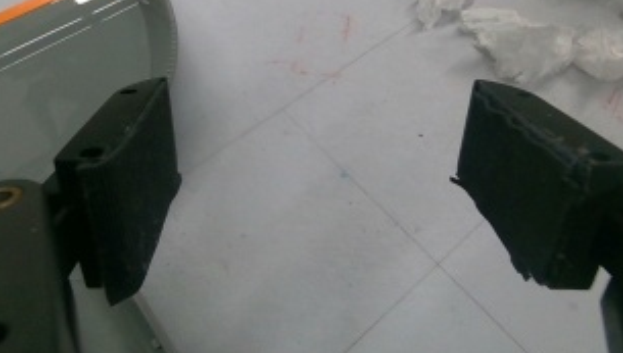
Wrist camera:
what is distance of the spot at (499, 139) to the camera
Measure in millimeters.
95
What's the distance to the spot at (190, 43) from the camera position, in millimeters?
215
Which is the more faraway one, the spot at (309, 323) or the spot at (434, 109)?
spot at (434, 109)
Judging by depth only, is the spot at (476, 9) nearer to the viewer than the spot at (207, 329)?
no
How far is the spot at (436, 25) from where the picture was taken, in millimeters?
224
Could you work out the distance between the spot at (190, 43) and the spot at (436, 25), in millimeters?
124
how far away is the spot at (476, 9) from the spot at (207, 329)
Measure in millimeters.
197
